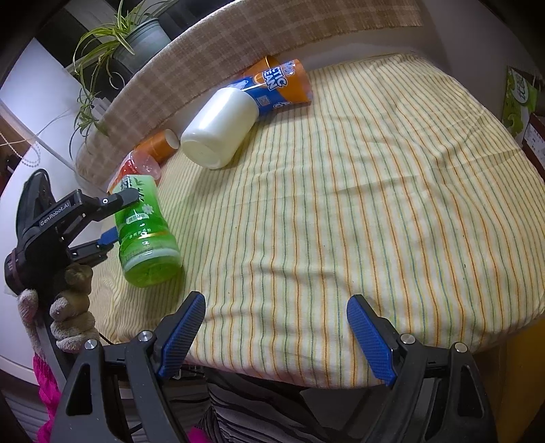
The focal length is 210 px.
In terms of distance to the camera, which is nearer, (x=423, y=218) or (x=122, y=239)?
(x=423, y=218)

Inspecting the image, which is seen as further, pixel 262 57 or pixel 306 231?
pixel 262 57

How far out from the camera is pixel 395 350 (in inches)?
2.44

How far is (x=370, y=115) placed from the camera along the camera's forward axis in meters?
0.182

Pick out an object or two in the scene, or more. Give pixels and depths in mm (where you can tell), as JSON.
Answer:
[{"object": "green cup", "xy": [145, 232], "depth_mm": 171}, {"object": "potted plant", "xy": [136, 37]}, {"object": "striped cloth", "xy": [341, 204], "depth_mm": 157}]

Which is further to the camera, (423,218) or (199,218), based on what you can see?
(199,218)

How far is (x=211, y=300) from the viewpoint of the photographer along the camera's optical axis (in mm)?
175

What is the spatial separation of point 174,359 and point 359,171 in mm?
180

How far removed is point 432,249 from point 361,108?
6.98 inches

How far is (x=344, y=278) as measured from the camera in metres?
0.132

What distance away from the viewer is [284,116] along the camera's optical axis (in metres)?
0.252

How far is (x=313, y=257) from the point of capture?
5.95 inches

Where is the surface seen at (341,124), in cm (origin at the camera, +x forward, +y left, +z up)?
(19.7, -7.3, 12.2)

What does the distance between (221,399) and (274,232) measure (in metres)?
0.206

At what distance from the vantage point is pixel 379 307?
0.366ft

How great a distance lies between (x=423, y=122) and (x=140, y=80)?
47.1 centimetres

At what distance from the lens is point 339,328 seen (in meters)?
0.119

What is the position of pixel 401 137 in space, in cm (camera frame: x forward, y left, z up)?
(15.3, -11.8, 9.2)
